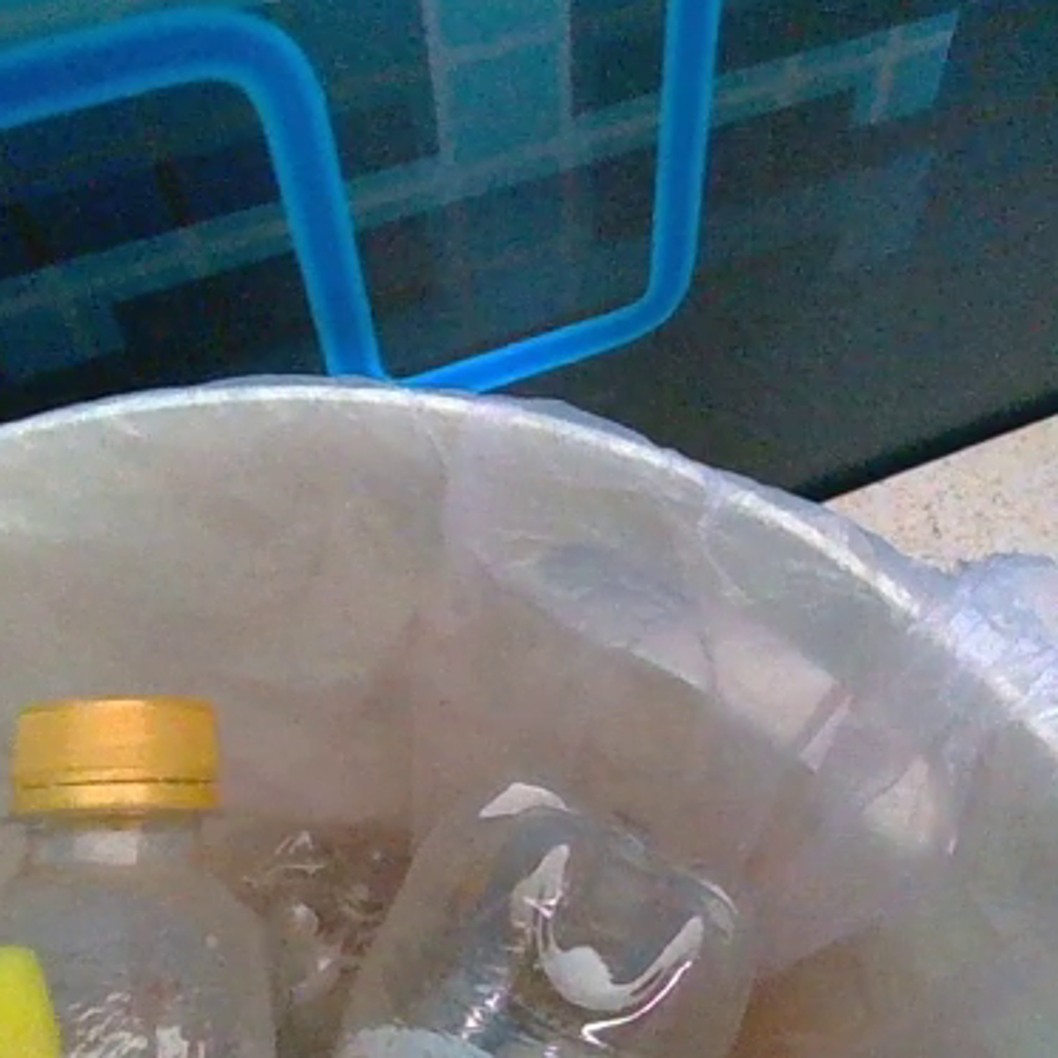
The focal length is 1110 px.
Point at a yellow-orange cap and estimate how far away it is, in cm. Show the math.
Pixel: (95, 758)
Opposite edges: (14, 758), (218, 753)
Size in the image = √((218 − 14)² + (758 − 753)²) = 204 px
Physical size ≈ 2.9 cm
Depth = focal length × physical size / size in the image = 1110 × 2.9 / 204 = 15.8 cm
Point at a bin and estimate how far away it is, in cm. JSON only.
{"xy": [253, 546], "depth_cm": 19.9}
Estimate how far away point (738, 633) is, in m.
0.177
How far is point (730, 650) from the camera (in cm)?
18.1
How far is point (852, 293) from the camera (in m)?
0.434
